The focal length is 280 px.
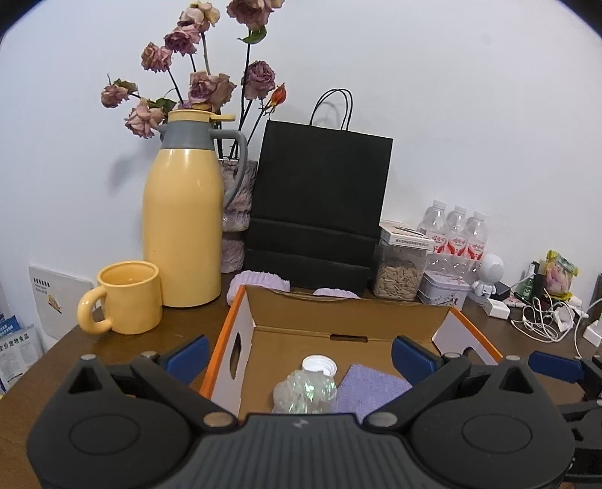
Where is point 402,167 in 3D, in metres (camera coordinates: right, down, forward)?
(0.234, -0.241, 0.590)

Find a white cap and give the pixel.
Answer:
(318,366)

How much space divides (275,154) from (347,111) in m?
0.212

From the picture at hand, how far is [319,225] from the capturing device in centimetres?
53.4

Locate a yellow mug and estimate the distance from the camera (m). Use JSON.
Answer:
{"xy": [126, 299], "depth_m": 0.307}

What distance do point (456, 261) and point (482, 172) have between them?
9.80 inches

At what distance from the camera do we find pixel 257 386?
291 mm

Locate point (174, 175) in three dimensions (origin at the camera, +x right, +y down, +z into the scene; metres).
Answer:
(-0.182, -0.139, 0.356)

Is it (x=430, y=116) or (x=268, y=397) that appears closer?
(x=268, y=397)

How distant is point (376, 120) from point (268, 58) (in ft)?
0.962

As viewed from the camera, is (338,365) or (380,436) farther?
(338,365)

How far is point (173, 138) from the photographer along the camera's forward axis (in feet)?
1.153

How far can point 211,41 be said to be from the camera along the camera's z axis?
48.6 cm

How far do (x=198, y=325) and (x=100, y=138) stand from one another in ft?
2.139

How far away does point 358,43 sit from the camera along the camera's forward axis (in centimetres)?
48.5

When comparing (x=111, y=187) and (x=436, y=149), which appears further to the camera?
(x=111, y=187)

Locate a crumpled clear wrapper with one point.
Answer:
(304, 391)

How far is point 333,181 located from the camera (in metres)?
0.505

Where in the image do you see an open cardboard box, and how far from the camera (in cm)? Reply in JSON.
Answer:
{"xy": [340, 312], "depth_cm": 39.2}

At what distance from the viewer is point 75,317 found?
2.510 ft

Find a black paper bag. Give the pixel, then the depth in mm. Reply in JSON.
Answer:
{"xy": [317, 211], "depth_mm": 526}

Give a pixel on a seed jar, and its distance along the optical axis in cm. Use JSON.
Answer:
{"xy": [398, 267], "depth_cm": 54.6}

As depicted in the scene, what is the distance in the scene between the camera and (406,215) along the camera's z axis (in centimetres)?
62.7
